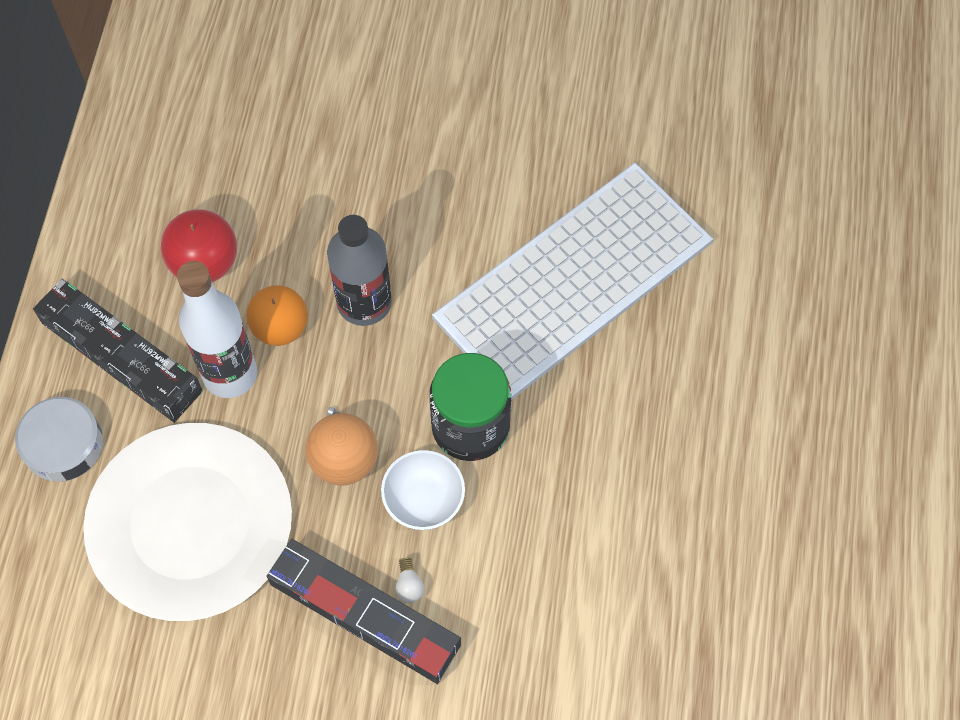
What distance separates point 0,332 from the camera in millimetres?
2134

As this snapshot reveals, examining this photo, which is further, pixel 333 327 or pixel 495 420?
pixel 333 327

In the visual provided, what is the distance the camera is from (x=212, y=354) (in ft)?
4.952

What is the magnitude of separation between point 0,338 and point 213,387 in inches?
26.67

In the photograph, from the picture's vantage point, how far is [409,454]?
61.39 inches

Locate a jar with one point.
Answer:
[470, 406]

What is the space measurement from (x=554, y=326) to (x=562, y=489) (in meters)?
0.181

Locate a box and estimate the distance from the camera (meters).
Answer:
(364,611), 1.483 meters

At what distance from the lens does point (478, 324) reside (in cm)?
163.2

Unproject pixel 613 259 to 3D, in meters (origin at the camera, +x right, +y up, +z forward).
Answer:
(0.148, 0.111, 1.664)

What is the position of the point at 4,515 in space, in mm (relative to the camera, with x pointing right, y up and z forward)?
(-494, -161, 1560)

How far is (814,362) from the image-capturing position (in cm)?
163.3

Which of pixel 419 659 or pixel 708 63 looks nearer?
pixel 419 659

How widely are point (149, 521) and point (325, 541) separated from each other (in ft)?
0.602

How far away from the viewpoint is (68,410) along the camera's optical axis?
1570mm

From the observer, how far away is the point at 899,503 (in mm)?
1568

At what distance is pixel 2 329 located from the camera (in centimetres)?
214.0

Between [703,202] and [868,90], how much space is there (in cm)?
25.5
